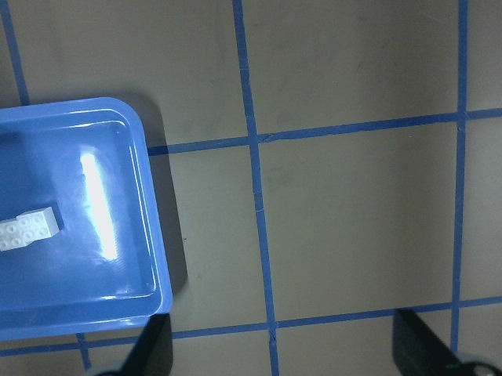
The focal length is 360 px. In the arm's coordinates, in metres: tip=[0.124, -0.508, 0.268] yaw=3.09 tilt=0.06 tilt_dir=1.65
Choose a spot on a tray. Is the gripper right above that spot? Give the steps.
Tray: at (118, 258)
Going straight down, the gripper lands at: (261, 198)
Gap right in the picture ≈ -0.176 m
Gap up in the picture ≈ -0.071 m
Picture right, in the arm's axes = (cos(yaw), sin(yaw)) = (cos(3.09), sin(3.09)) = (-0.999, 0.052)
Picture up, in the arm's axes = (-sin(yaw), cos(yaw)) = (-0.052, -0.999)
Move = gap right * picture right + gap up * picture up = -0.176 * (-0.999, 0.052) + (-0.071) * (-0.052, -0.999) = (0.180, 0.062) m
Target = tip + move = (0.124, -0.508) + (0.180, 0.062) = (0.304, -0.446) m
Distance to move = sqrt(0.180^2 + 0.062^2) = 0.190 m
Lined up (within 0.02 m)? 0.190 >= 0.02, so no
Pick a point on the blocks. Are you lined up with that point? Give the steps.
Blocks: at (28, 229)
Going straight down, the gripper lands at: (261, 198)
Gap right in the picture ≈ -0.264 m
Gap up in the picture ≈ -0.025 m
Picture right, in the arm's axes = (cos(yaw), sin(yaw)) = (cos(3.09), sin(3.09)) = (-0.999, 0.052)
Picture up, in the arm's axes = (-sin(yaw), cos(yaw)) = (-0.052, -0.999)
Move = gap right * picture right + gap up * picture up = -0.264 * (-0.999, 0.052) + (-0.025) * (-0.052, -0.999) = (0.265, 0.011) m
Target = tip + move = (0.124, -0.508) + (0.265, 0.011) = (0.389, -0.497) m
Distance to move = sqrt(0.265^2 + 0.011^2) = 0.265 m
Lined up (within 0.02 m)? 0.265 >= 0.02, so no
